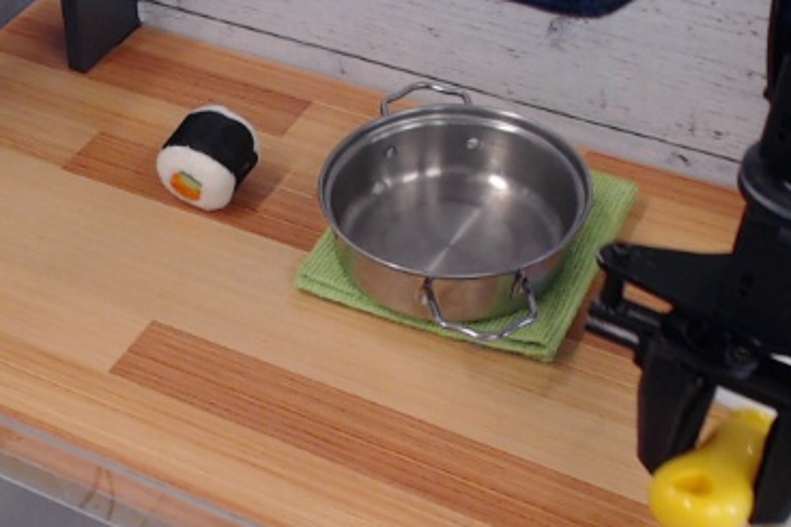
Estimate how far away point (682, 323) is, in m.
0.367
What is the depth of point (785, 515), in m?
0.373
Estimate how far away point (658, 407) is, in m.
0.377
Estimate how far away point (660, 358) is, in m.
0.366
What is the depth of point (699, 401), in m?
0.390
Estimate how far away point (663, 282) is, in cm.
36.2
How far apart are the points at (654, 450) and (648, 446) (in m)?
0.002
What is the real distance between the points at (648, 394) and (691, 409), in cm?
1.7
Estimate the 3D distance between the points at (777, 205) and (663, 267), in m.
0.056
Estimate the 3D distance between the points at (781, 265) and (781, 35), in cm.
5.8
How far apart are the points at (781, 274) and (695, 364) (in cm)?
4.1
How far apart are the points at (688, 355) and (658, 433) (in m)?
0.029
